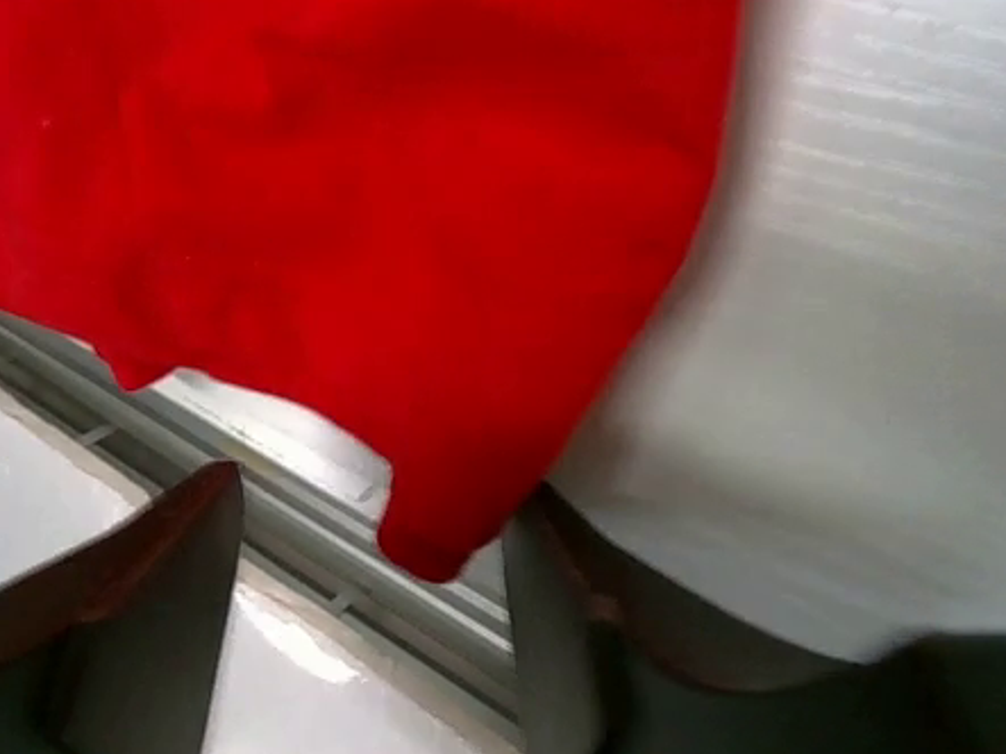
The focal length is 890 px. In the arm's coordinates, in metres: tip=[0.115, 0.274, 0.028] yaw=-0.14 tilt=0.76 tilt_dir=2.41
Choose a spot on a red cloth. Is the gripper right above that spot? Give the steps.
Red cloth: pixel (334, 123)
Going straight down, the gripper lands at: (399, 477)
Gap right in the picture ≈ -0.013 m
Gap up in the picture ≈ 0.059 m
Picture right, in the arm's axes = (cos(yaw), sin(yaw)) = (cos(-0.14), sin(-0.14)) = (0.990, -0.140)
Picture up, in the arm's axes = (-sin(yaw), cos(yaw)) = (0.140, 0.990)
Move = gap right × picture right + gap up × picture up = -0.013 × (0.990, -0.140) + 0.059 × (0.140, 0.990) = (-0.005, 0.060) m
Goal = tip + move = (0.115, 0.274) + (-0.005, 0.060) = (0.110, 0.334) m
Distance to move = √((-0.005)² + 0.060²) = 0.060 m
Lined up (within 0.02 m)? 0.060 ≥ 0.02, so no
